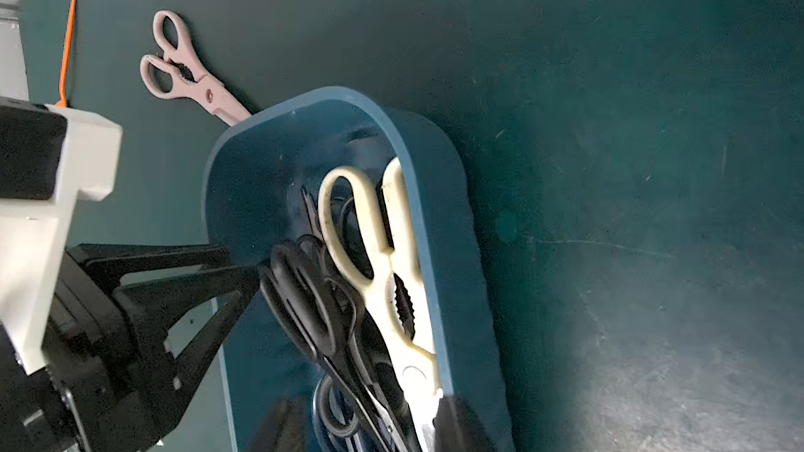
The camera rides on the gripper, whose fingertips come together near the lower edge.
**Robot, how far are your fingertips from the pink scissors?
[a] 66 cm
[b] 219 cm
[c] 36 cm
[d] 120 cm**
[c]

